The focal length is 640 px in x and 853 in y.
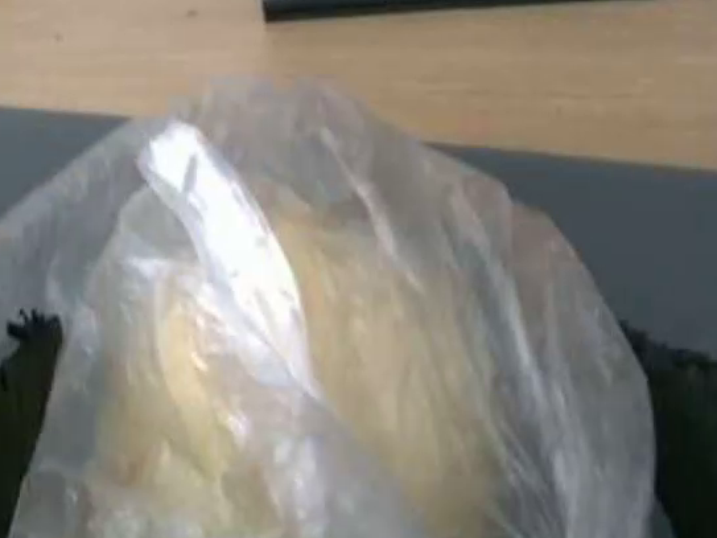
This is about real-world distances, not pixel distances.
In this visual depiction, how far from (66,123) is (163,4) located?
0.435ft

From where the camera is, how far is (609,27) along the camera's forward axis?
315 mm

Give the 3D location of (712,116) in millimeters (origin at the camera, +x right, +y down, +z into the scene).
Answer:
(129, -41, 258)

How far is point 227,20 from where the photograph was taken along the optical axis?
14.66 inches

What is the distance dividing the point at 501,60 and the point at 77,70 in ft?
0.73

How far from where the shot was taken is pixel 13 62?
367 mm

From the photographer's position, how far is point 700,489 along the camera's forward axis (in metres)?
0.10

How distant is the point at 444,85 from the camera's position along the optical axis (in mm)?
288

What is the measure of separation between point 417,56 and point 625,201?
11.9 centimetres

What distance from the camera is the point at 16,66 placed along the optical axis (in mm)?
360

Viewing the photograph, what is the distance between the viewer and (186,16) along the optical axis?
386mm

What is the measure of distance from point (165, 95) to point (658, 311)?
0.23 meters

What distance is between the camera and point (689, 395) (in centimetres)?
10.7

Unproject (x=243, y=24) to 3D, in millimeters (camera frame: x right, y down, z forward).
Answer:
(-65, -103, 366)

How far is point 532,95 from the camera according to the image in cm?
27.9

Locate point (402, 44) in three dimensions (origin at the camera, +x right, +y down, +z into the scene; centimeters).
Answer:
(2.0, -7.9, 31.8)
